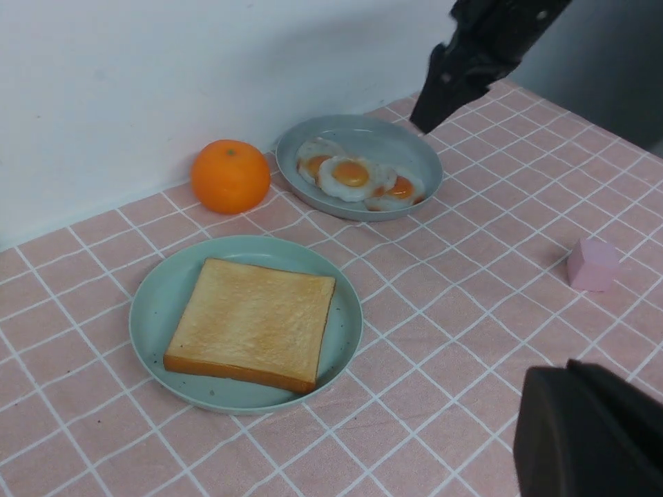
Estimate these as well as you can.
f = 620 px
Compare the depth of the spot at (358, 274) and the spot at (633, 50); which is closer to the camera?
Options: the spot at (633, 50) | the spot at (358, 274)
the spot at (358, 274)

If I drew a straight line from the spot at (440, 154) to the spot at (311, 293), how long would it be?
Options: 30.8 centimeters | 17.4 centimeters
30.8 centimeters

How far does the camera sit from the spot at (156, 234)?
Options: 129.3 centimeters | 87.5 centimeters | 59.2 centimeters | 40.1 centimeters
59.2 centimeters

